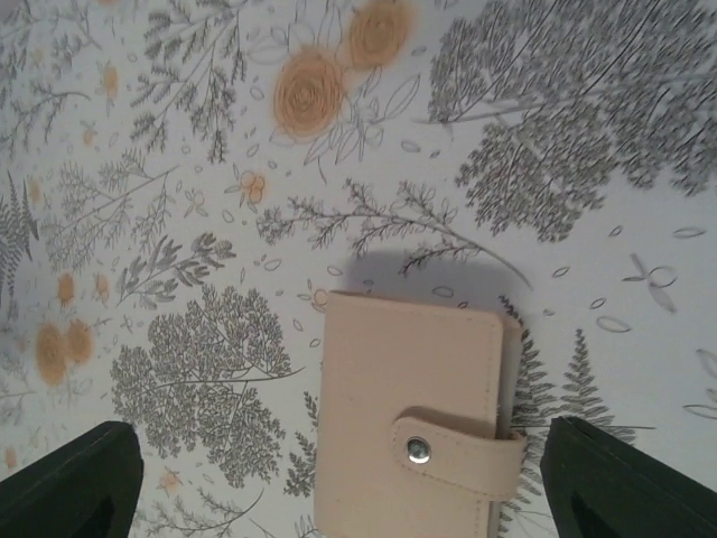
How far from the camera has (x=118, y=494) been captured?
0.084 m

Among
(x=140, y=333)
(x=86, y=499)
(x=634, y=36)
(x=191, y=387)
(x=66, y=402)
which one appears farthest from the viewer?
(x=66, y=402)

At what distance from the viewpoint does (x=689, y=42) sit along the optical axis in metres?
0.149

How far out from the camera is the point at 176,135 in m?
0.265

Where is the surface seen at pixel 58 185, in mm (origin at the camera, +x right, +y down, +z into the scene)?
(-212, -59, 329)

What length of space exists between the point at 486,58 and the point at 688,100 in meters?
0.066

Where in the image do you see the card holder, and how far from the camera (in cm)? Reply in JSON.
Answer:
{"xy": [409, 416], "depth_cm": 17.9}

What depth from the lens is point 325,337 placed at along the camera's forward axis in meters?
0.200

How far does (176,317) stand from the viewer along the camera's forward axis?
0.890 feet

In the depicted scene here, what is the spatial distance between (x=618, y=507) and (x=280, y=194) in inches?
7.44

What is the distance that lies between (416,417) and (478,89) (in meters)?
0.124

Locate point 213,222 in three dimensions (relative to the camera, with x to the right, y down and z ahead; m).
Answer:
(-0.077, -0.025, 0.253)

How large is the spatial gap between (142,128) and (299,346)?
16.5cm

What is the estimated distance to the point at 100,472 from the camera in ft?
0.257

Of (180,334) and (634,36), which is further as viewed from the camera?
(180,334)

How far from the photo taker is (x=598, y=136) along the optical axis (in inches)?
6.39

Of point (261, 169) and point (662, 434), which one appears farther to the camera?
point (261, 169)

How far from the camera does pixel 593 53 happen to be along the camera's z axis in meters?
0.162
